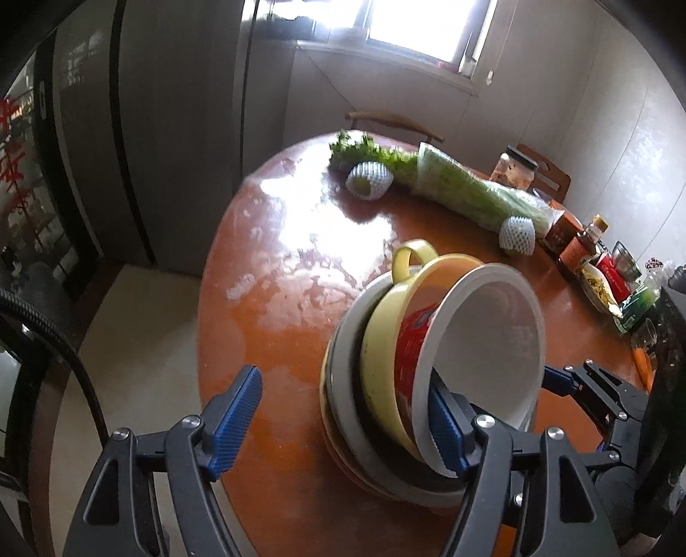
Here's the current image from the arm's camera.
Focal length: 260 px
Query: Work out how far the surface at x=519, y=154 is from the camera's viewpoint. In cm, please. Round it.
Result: 43 centimeters
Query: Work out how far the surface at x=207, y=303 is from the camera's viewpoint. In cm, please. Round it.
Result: 20 centimeters
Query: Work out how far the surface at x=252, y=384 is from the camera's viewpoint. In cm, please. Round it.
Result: 11 centimeters
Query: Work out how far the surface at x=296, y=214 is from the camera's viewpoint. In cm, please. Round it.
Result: 30 centimeters
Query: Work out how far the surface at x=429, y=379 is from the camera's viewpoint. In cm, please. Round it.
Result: 9 centimeters
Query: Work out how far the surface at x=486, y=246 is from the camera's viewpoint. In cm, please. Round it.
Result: 36 centimeters
